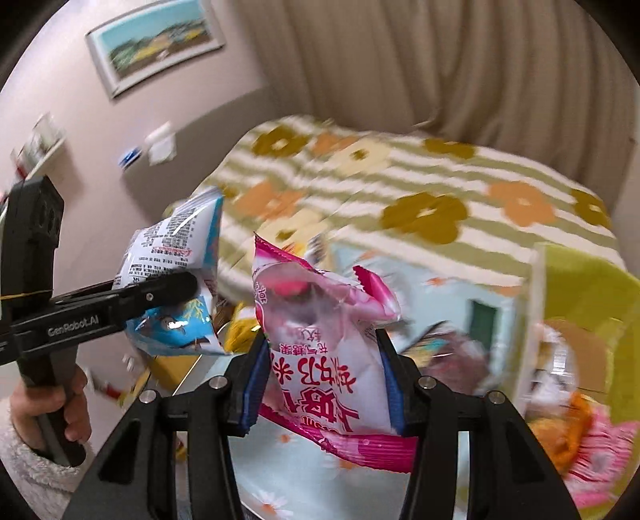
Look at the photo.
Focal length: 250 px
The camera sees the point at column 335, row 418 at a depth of 0.104 metres.
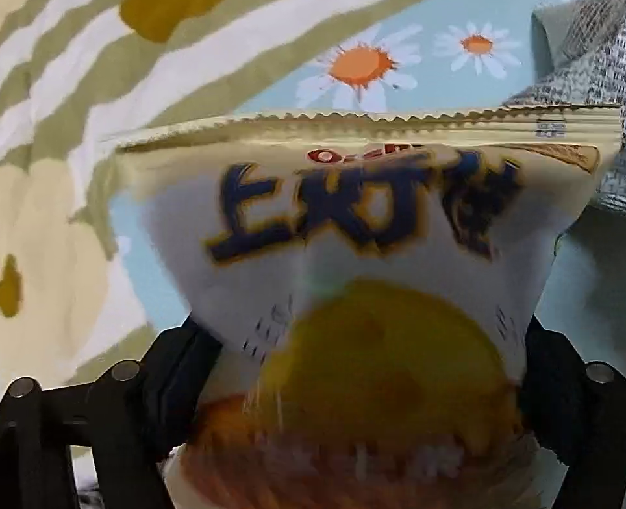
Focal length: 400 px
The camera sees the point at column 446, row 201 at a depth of 0.065 metres.
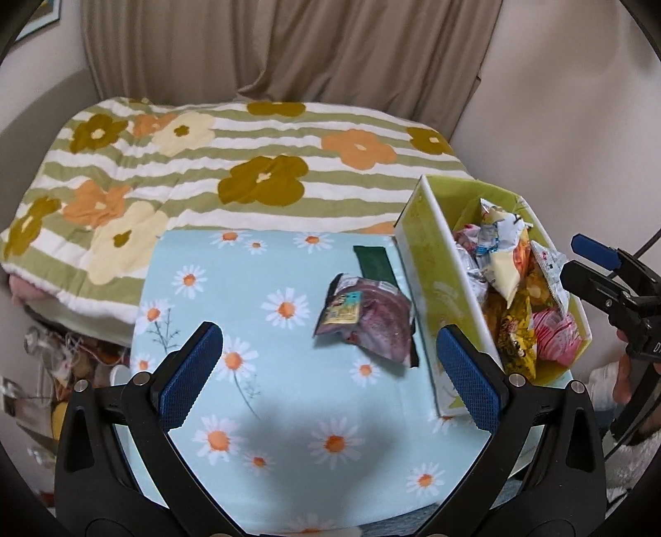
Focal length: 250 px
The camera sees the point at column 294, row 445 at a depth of 0.224 metres.
